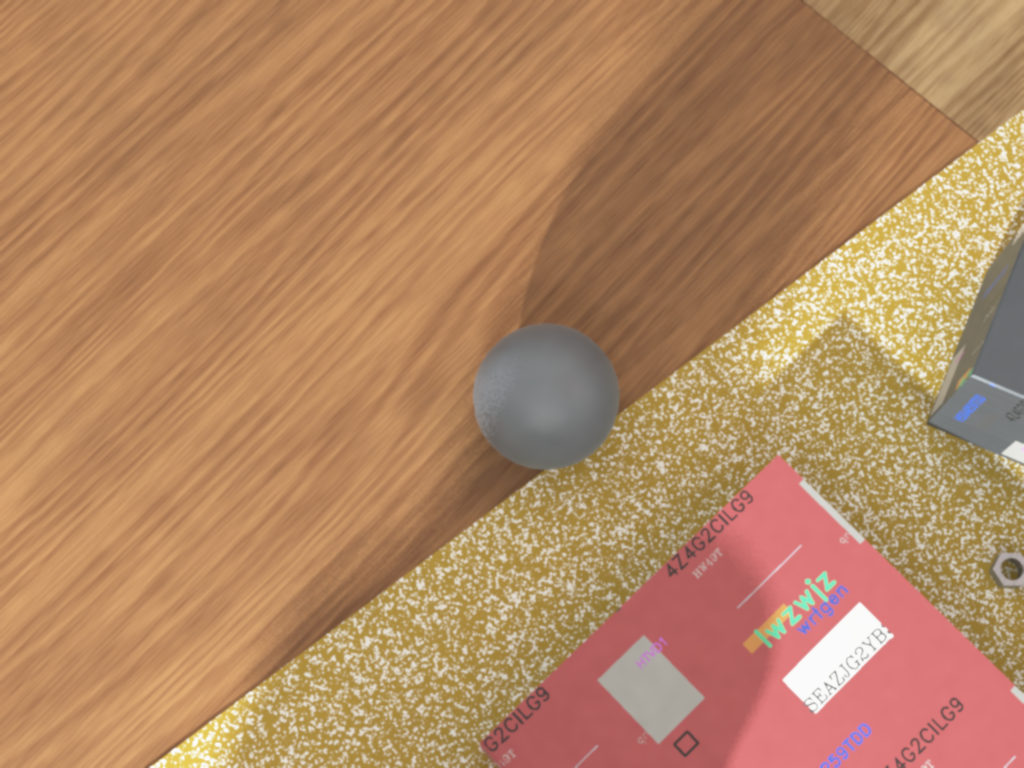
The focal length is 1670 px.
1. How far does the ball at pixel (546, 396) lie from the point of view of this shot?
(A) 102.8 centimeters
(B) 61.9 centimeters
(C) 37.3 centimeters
B
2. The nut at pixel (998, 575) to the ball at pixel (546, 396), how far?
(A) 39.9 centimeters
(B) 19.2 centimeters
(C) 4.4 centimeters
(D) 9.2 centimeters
B
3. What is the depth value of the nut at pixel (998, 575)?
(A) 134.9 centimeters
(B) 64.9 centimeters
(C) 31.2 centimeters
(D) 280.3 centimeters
B
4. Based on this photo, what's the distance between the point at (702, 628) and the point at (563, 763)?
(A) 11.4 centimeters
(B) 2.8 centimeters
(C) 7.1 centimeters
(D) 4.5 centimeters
C
